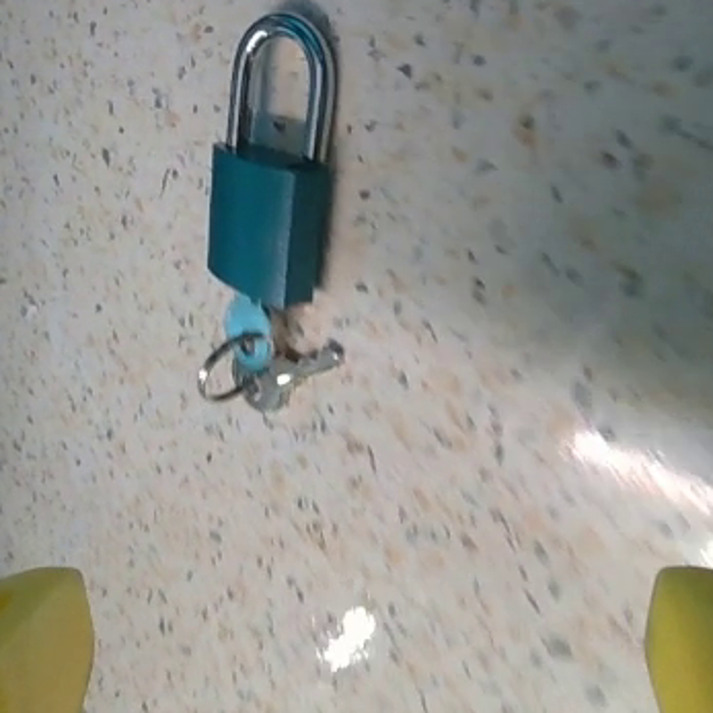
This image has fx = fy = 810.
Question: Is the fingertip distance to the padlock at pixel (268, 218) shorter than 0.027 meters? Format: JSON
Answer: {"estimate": false}

